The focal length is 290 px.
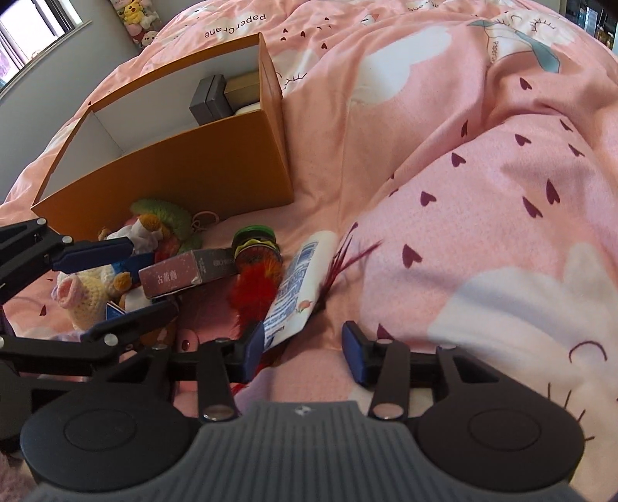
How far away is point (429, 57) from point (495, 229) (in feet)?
0.586

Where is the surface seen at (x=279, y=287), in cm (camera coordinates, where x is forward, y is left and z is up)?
(20.2, 1.8, -2.0)

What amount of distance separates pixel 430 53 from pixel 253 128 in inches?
6.82

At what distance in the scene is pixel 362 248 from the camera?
0.536 ft

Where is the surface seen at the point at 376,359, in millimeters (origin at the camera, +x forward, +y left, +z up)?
(92, -24, -34)

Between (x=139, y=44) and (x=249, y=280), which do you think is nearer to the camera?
(x=249, y=280)

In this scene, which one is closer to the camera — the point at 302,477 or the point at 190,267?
the point at 302,477

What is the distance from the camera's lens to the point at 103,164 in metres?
0.364

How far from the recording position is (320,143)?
294 millimetres

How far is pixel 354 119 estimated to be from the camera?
255 mm

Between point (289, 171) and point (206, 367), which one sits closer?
point (206, 367)

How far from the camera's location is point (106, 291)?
21.8 cm

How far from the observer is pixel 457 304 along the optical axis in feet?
0.375

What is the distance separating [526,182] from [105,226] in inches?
15.00

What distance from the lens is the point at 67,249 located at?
0.128m

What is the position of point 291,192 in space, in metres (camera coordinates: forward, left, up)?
(0.275, 0.013, 0.065)

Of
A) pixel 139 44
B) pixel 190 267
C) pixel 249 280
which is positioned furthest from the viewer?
pixel 139 44

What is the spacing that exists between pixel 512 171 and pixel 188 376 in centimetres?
18.9

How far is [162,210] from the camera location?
24.2cm

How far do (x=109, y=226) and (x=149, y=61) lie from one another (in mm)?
670

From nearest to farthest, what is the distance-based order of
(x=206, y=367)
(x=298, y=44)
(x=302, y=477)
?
(x=302, y=477)
(x=206, y=367)
(x=298, y=44)

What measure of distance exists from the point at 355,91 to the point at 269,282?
21.7 centimetres

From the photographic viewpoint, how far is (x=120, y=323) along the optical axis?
0.398ft
